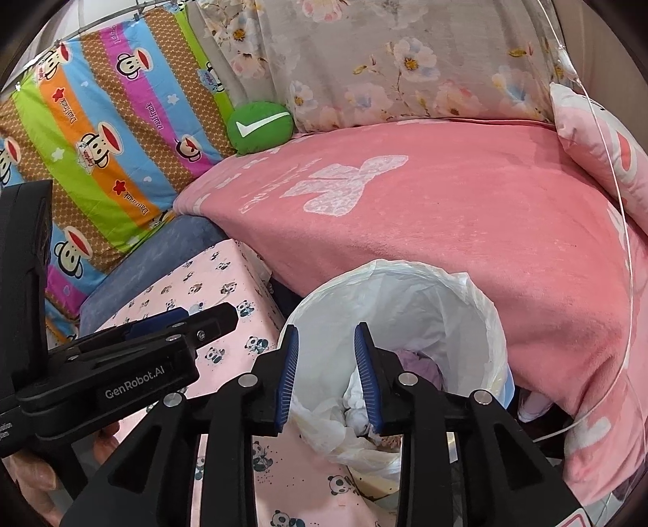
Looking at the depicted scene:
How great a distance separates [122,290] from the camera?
0.643 metres

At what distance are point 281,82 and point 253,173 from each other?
0.577 metres

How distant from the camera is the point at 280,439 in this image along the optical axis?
210mm

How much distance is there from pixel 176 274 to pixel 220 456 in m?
0.609

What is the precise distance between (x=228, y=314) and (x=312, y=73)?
1087 mm

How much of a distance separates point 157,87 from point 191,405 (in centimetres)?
131.1

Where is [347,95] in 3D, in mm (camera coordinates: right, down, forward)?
(88, -719, 830)

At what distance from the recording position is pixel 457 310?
276 mm

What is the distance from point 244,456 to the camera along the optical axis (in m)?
0.050

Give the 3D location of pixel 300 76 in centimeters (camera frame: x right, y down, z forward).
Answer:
(-11.0, -85.6, 84.3)

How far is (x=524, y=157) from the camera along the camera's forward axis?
35.8 centimetres

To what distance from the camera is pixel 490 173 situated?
1.186 feet

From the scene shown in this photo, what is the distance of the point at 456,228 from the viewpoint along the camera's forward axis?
301mm

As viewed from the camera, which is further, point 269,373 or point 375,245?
point 375,245

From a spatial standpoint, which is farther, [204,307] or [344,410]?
[204,307]

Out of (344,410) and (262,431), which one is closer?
(262,431)

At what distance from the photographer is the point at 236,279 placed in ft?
1.450

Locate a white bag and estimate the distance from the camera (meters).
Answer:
(405, 271), 0.318 meters
